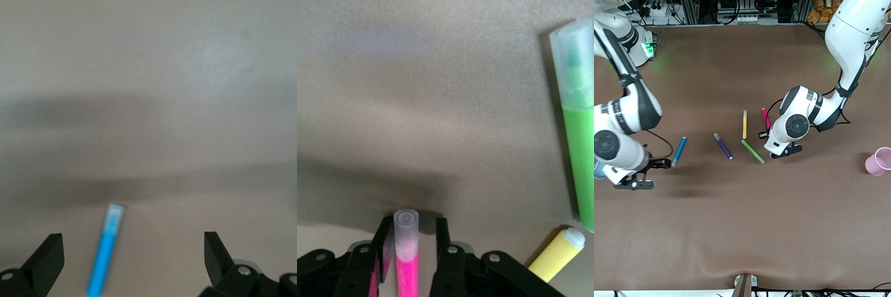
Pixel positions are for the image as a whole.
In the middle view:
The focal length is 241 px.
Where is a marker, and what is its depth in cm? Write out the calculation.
Pixel: (407, 260)
Endpoints: (395, 252), (417, 252)
Apparent size = 417 - 395 = 22 px
Physical size ≈ 1.4 cm
Depth = focal length · physical size / apparent size = 241 · 1.4 / 22 = 15.3 cm
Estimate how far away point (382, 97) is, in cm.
11.3
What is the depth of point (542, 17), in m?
0.097
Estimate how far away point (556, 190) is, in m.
0.146
